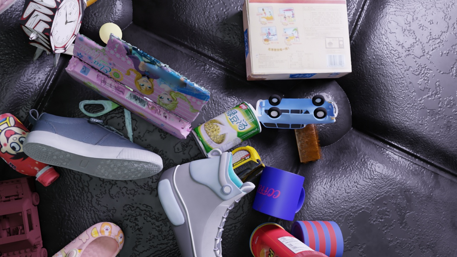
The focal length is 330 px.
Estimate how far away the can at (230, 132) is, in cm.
62.3
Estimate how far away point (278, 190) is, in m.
0.594
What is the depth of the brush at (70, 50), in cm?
61.6
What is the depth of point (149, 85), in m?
0.520
